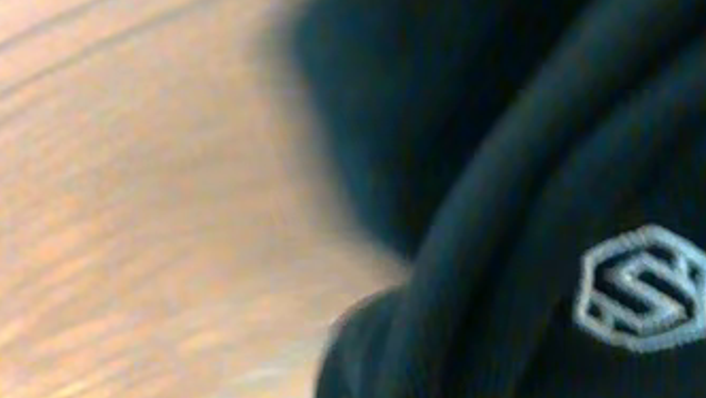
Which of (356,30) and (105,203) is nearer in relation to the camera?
(356,30)

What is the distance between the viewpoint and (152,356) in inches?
9.69

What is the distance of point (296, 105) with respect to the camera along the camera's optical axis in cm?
23.8

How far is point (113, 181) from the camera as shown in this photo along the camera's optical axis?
0.253 metres

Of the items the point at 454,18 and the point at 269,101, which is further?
the point at 269,101

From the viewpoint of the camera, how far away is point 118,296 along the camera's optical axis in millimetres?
250

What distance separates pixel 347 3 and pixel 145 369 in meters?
0.144

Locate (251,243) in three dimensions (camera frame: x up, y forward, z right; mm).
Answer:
(-15, 240, -34)

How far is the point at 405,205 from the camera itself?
0.223m

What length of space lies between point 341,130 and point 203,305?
77 millimetres

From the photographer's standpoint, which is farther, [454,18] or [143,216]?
[143,216]

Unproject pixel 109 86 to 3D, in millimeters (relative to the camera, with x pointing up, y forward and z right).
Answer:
(41, 255, -87)

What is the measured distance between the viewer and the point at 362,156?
0.753ft

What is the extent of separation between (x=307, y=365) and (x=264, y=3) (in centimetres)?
12.5

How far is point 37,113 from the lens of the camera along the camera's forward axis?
26.2 centimetres

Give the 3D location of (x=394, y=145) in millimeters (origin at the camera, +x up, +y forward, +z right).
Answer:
(17, 224, 14)

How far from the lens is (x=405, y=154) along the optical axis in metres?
0.223

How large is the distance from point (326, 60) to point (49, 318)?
0.136 meters

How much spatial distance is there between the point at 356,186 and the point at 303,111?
0.105 ft

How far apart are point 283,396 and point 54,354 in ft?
0.286

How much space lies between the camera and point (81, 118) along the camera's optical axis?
258 millimetres
